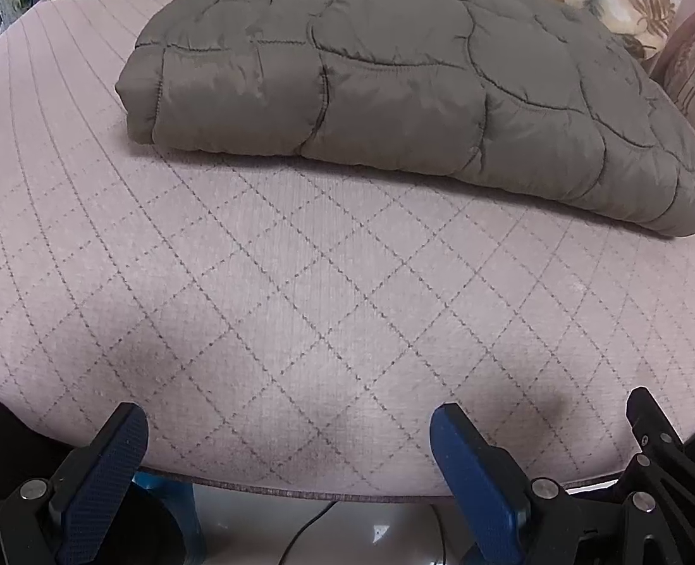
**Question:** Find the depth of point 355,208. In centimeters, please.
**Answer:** Looks like 24.9 cm.

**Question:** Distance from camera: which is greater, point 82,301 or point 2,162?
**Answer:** Point 2,162 is farther.

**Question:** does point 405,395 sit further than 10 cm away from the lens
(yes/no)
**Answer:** yes

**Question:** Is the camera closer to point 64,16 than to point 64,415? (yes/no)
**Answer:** no

